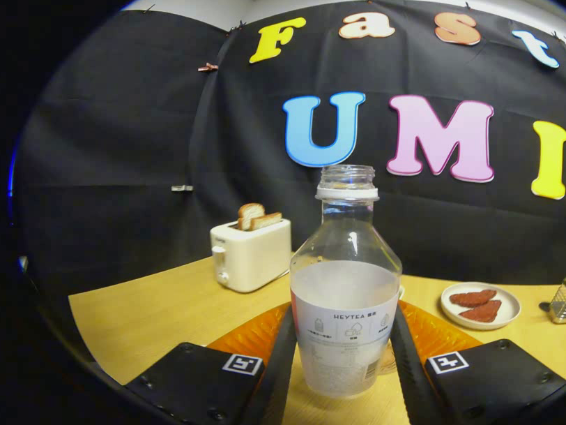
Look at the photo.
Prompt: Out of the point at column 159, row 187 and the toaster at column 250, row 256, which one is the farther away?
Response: point at column 159, row 187

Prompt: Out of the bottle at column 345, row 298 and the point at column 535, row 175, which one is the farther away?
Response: point at column 535, row 175

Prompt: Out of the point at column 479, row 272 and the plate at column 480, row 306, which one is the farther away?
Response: point at column 479, row 272

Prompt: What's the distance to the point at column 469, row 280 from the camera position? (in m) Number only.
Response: 0.508

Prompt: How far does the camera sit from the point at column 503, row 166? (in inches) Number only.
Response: 16.3

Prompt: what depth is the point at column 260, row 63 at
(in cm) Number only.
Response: 89.0

